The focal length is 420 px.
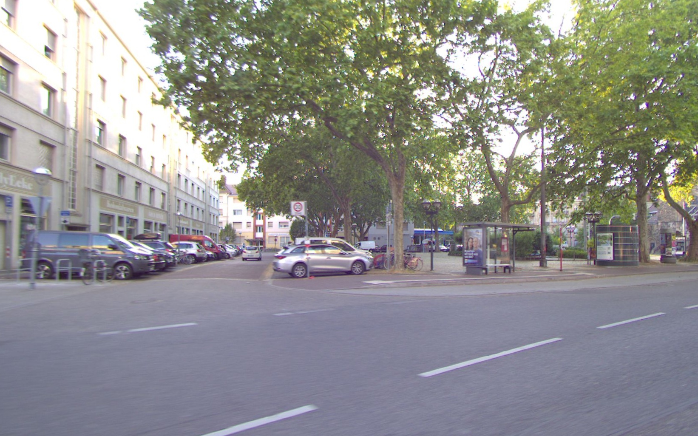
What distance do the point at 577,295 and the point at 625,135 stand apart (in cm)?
2072

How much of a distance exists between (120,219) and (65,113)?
33.8ft

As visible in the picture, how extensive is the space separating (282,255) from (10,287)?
29.8 ft

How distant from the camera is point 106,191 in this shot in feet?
101

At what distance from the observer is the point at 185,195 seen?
182 feet

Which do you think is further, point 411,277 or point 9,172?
point 9,172

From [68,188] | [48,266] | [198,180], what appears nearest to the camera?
[48,266]

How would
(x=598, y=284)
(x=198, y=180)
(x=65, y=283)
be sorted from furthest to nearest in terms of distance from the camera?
(x=198, y=180), (x=598, y=284), (x=65, y=283)

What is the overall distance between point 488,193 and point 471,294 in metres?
62.9

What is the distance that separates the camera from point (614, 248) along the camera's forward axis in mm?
27246

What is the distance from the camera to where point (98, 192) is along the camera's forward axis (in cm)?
2968

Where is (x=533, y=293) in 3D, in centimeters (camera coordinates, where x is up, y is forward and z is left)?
(-203, 1156, -518)

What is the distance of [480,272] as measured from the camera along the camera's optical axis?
1800 cm

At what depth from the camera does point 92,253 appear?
603 inches

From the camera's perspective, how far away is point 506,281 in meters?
15.3

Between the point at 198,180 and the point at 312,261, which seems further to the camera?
the point at 198,180

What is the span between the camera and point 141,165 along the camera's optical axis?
38424 mm

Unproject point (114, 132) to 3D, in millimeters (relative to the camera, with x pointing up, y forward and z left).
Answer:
(6238, 32508, 17760)

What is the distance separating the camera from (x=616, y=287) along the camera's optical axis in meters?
13.5

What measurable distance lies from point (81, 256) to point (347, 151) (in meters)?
14.1

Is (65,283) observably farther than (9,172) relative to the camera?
No

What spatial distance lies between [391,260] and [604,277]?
9740 millimetres

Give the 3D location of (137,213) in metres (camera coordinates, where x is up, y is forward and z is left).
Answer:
(0.31, 37.26, 18.56)
